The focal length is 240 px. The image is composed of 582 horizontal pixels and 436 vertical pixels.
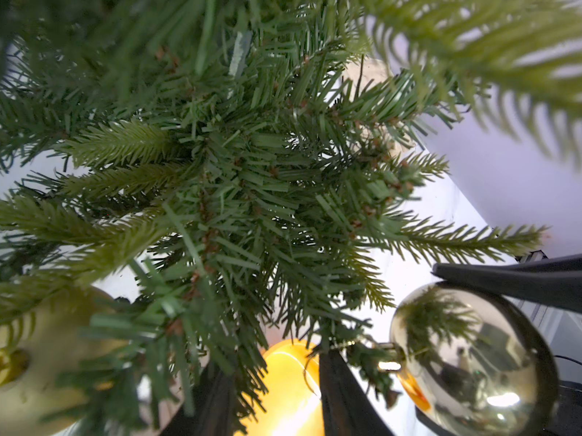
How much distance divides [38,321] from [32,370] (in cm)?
1.5

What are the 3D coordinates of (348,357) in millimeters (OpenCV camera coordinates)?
(20, 46, 88)

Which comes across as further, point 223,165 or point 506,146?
point 506,146

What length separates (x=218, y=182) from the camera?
0.357ft

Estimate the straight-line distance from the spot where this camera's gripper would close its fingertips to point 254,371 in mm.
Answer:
17

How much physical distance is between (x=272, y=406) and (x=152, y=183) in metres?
0.274

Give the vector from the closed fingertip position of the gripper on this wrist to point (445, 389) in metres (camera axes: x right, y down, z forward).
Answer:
(0.063, 0.012, 0.001)

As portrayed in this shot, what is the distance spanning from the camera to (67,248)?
0.101m

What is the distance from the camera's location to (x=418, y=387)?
4.03 inches

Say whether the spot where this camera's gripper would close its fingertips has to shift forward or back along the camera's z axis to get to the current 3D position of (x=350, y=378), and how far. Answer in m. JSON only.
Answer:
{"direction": "back", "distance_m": 0.021}

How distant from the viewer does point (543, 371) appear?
90mm

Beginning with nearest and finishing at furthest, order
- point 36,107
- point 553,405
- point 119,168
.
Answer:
point 553,405
point 36,107
point 119,168

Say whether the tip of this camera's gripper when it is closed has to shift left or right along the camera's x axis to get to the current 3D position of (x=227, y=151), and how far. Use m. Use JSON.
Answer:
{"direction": "left", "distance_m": 0.025}

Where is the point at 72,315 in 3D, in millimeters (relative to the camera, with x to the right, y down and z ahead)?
(-88, 37, 94)

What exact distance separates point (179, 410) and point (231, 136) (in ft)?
0.321

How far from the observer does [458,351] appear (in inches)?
3.73

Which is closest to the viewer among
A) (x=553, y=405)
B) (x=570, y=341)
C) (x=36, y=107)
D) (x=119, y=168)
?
(x=553, y=405)

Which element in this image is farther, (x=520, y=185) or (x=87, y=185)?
(x=520, y=185)

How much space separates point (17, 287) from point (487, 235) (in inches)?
7.55

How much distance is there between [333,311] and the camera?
93 millimetres

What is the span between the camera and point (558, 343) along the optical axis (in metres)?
0.465

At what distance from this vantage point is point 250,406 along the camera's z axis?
9.7 centimetres

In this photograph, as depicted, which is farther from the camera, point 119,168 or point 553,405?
point 119,168

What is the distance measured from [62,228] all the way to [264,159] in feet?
0.295

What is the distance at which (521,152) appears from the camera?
1.524 ft

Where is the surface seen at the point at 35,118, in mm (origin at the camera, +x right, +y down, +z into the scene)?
(-123, -45, 112)

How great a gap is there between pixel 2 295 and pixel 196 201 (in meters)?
0.062
